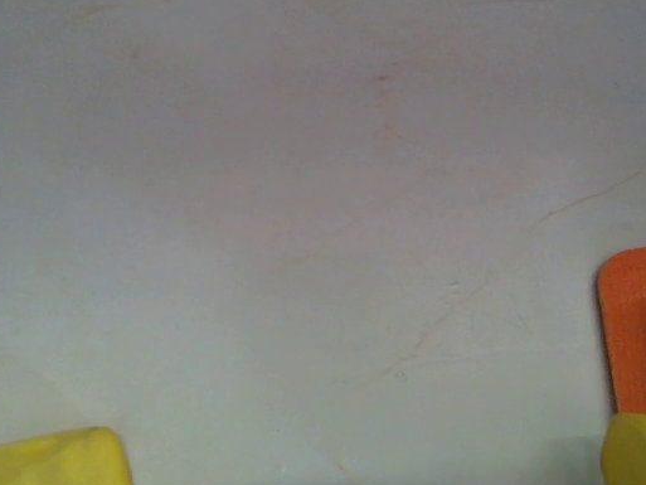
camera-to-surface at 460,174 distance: 10cm
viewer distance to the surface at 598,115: 11cm
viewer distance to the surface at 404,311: 10cm
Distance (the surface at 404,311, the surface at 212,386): 4cm
